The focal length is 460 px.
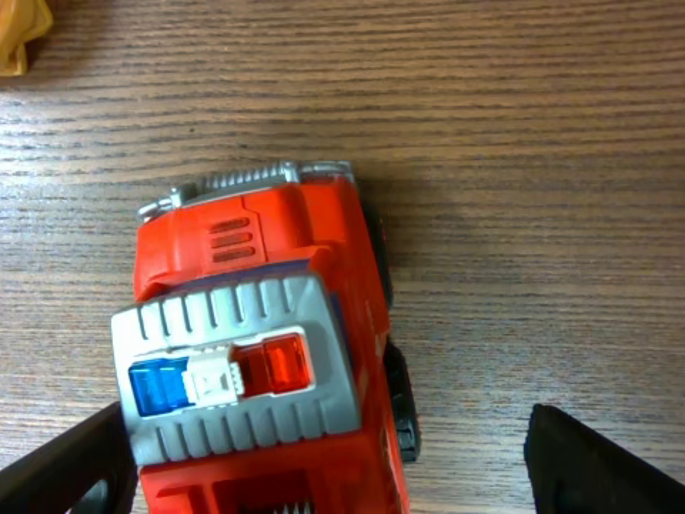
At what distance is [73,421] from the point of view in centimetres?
15.4

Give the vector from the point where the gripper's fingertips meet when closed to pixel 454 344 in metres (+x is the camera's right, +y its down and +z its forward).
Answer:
(0.037, -0.007, 0.053)

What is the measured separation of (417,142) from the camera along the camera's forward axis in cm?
13.8

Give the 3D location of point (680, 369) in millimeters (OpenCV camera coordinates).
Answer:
(108, 36, 148)

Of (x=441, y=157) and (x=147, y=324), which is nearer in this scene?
(x=147, y=324)

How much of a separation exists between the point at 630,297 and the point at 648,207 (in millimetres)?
28

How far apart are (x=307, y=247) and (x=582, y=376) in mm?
108

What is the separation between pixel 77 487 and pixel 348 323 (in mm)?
53

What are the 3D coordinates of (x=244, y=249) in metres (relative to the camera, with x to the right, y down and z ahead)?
(-0.020, -0.002, 0.094)

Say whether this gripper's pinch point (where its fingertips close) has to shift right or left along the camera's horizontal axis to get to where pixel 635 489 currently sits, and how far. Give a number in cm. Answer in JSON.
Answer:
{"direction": "right", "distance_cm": 4.1}

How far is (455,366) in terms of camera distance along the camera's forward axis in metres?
0.149

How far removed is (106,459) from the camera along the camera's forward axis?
82 mm

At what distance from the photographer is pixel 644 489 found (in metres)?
0.062

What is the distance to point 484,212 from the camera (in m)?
0.141

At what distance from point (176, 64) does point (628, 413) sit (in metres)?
0.179

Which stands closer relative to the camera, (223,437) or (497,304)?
(223,437)

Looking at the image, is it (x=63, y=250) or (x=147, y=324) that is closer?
(x=147, y=324)

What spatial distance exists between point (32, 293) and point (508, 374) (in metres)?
0.156

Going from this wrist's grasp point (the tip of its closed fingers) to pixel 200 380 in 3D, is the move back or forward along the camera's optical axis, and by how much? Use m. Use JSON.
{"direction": "back", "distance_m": 0.017}

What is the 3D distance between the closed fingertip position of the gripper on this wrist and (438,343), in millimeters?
62

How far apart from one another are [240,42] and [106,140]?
0.165 feet

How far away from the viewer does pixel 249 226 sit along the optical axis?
9.5cm

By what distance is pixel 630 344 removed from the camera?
14.7 centimetres

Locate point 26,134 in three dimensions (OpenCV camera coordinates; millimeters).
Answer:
(-96, -37, 139)

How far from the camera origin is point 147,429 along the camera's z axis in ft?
0.263
